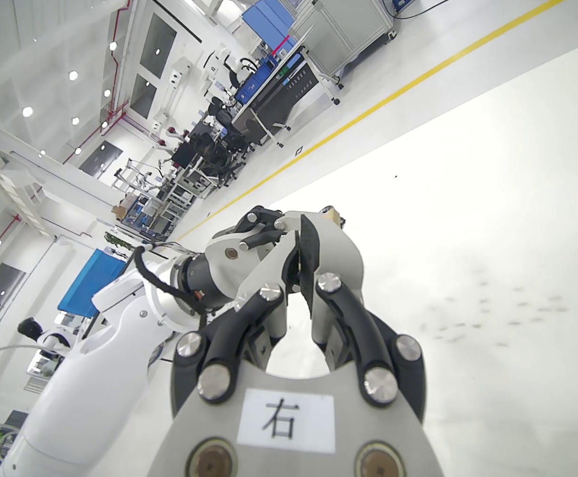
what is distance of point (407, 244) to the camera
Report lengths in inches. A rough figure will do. Roughly 11 in
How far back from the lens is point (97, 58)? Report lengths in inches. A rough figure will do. Roughly 142 in
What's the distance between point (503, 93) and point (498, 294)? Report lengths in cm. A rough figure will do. Roughly 28 cm
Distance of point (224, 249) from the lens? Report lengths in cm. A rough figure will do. Roughly 20 cm
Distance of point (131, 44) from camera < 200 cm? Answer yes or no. No
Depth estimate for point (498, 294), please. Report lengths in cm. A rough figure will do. Roughly 20 cm
